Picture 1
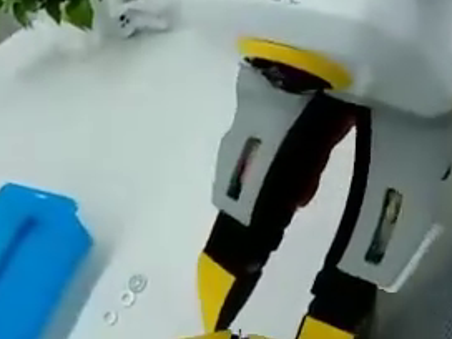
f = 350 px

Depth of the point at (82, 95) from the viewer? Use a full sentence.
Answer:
The z-distance from the camera to the point at (82, 95) is 0.549 m.
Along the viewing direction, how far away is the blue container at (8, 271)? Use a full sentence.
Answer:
Judging by eye, the blue container at (8, 271) is 0.308 m from the camera.
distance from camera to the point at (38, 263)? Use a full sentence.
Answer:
The point at (38, 263) is at a depth of 0.313 m.
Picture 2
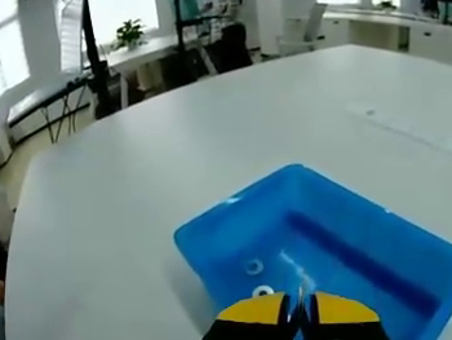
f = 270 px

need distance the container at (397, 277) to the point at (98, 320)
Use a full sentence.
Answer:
Going straight from the container at (397, 277) to the point at (98, 320) covers 0.246 m.
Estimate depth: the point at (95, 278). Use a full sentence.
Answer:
The point at (95, 278) is at a depth of 0.234 m.
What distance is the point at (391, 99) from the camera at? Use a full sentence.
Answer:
The distance from the camera to the point at (391, 99) is 0.440 m.
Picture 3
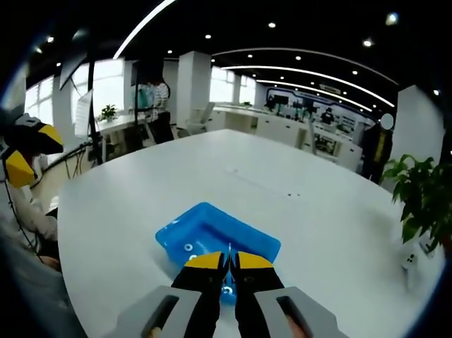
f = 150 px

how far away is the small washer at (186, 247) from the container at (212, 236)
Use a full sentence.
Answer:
The real-world distance between the container at (212, 236) and the small washer at (186, 247) is approximately 0.055 m.
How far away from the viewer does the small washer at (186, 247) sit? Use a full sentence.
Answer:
The range from the camera to the small washer at (186, 247) is 0.245 m.
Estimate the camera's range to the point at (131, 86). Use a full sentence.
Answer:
The image puts the point at (131, 86) at a depth of 1.329 m.
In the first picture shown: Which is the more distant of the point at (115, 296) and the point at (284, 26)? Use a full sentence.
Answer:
As for the point at (115, 296) and the point at (284, 26), the farther away is the point at (115, 296).
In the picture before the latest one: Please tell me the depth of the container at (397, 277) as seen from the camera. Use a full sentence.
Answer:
The container at (397, 277) lies at roughly 0.161 m from the camera.
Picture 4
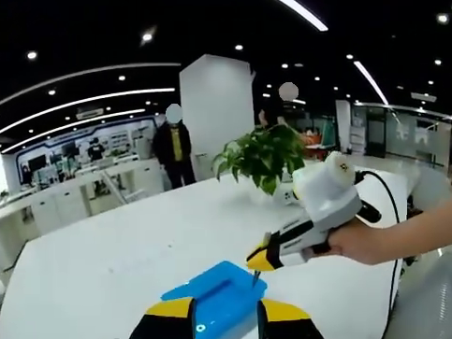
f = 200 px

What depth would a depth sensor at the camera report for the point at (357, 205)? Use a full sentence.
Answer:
Seen from the camera, the point at (357, 205) lies at a depth of 0.184 m.
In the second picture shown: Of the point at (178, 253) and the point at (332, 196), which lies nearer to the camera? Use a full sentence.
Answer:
Weighing the point at (178, 253) against the point at (332, 196) for camera distance, the nearer is the point at (332, 196).
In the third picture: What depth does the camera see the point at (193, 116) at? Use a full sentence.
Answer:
Seen from the camera, the point at (193, 116) lies at a depth of 3.653 m.
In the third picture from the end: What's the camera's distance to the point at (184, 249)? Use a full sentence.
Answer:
Seen from the camera, the point at (184, 249) lies at a depth of 0.181 m.
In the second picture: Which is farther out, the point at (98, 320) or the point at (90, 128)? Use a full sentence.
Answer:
Out of the point at (98, 320) and the point at (90, 128), the one further from the camera is the point at (90, 128).
